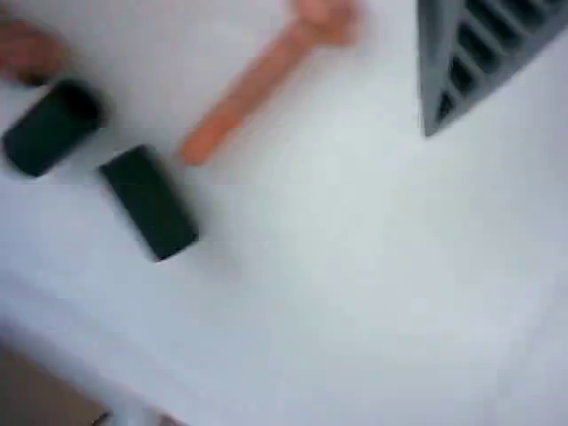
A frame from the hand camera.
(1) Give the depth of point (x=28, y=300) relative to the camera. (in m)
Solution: Its depth is about 0.18 m.
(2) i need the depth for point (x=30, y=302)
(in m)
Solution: Estimated at 0.18 m.
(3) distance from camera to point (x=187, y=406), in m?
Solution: Roughly 0.19 m from the viewpoint.
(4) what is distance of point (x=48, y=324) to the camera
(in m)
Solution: Estimated at 0.18 m.
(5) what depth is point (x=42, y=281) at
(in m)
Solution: Roughly 0.18 m from the viewpoint.
